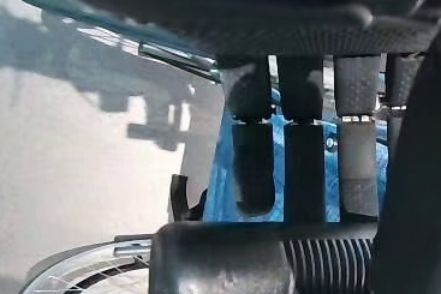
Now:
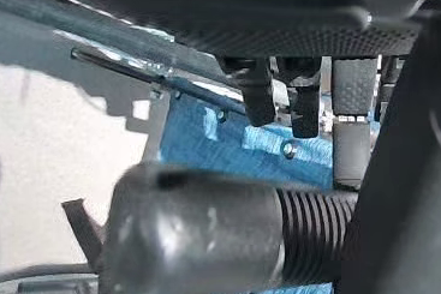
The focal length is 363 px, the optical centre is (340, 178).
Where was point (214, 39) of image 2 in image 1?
on the gripper
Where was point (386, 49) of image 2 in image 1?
on the gripper
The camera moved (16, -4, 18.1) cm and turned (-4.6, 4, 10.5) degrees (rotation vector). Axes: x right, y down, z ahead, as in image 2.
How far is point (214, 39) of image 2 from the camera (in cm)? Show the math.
In image 1: it moves with the camera, so can't triangulate
Depth by eye ~ 7.3 cm
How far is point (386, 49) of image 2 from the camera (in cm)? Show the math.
In image 1: it moves with the camera, so can't triangulate
Depth by eye ~ 8.2 cm
